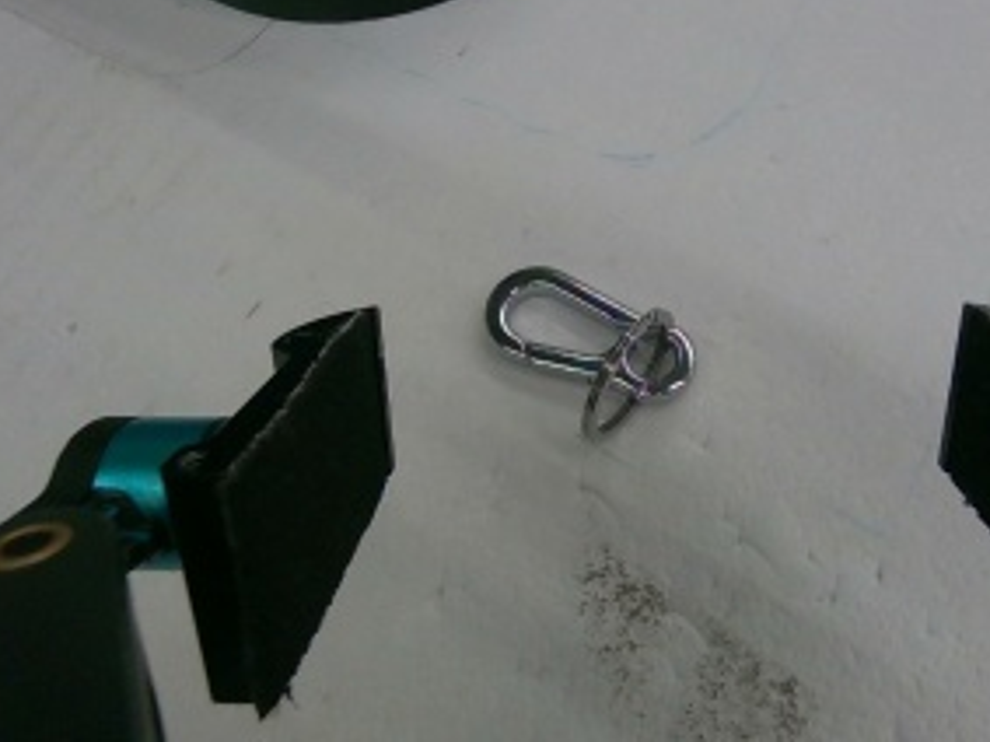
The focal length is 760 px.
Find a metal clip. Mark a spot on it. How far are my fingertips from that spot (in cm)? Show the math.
Where the fingertips would meet: at (647, 365), depth ≈ 11.2 cm
Metal clip: at (652, 383), depth ≈ 16.1 cm
Forward = object depth − fingertip depth = 16.1 − 11.2 = 4.9 cm
Right of the fingertips ≈ 0.5 cm
Down from the fingertips ≈ 0.7 cm
Distance = √(forward² + right² + down²) = √(4.9² + 0.5² + 0.7²) = 5.0 cm
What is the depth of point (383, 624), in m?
0.150
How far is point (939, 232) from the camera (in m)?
0.178
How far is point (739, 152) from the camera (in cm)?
18.9
